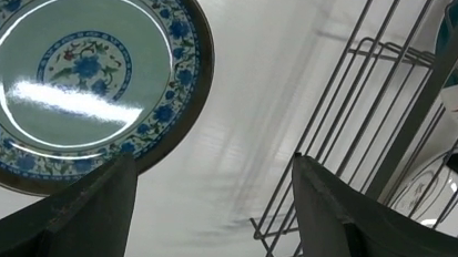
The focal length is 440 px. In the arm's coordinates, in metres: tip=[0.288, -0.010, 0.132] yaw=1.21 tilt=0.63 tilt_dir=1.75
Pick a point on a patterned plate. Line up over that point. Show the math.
Patterned plate: at (75, 63)
Going straight down, the gripper lands at: (95, 37)
Gap right in the picture ≈ -0.013 m
Gap up in the picture ≈ -0.013 m
Picture right, in the arm's axes = (cos(yaw), sin(yaw)) = (cos(1.21), sin(1.21)) = (0.353, 0.936)
Picture up, in the arm's axes = (-sin(yaw), cos(yaw)) = (-0.936, 0.353)
Move = gap right × picture right + gap up × picture up = -0.013 × (0.353, 0.936) + (-0.013) × (-0.936, 0.353) = (0.008, -0.017) m
Target = tip + move = (0.288, -0.010) + (0.008, -0.017) = (0.296, -0.027) m
Distance to move = √(0.008² + (-0.017)²) = 0.019 m
Already lined up (within 0.02 m)? 0.019 < 0.02, so yes
